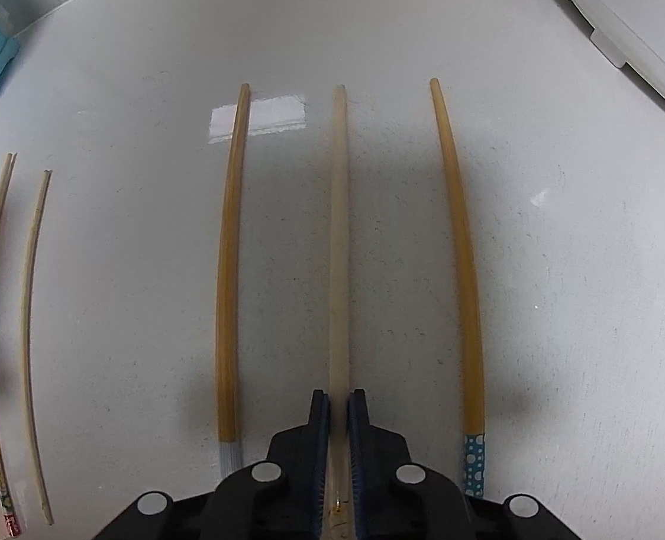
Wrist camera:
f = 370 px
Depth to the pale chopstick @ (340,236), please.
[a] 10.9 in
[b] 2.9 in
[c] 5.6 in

[c]

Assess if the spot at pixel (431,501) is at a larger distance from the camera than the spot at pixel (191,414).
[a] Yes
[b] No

[b]

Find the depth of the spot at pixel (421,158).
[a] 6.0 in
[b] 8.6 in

[a]

